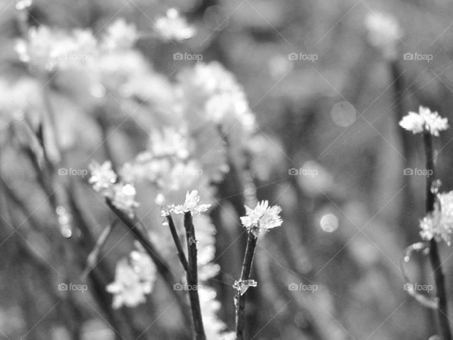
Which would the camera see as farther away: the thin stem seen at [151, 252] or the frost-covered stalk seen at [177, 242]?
thin stem
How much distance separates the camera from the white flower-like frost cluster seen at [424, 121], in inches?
4.9
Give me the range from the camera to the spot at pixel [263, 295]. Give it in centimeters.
17.7
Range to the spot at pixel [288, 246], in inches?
7.6
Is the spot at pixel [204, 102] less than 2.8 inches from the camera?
No
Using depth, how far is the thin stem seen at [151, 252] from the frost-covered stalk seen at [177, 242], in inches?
1.2
